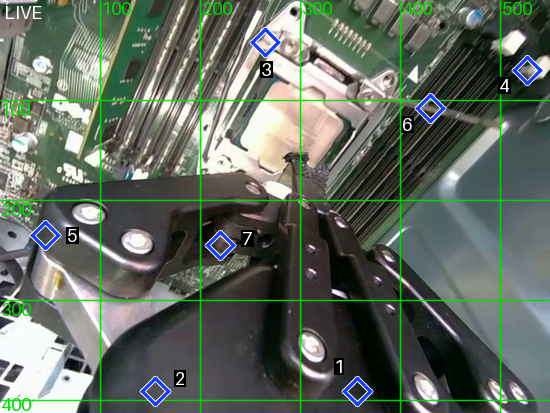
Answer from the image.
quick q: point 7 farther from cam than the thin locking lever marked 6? no
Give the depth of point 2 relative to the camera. 4.9 centimeters
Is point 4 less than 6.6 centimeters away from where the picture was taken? no
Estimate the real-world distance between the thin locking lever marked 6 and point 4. 4.3 centimeters
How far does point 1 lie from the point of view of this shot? 6.6 centimeters
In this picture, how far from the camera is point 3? 15.8 centimeters
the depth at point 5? 6.7 centimeters
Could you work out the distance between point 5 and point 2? 4.0 centimeters
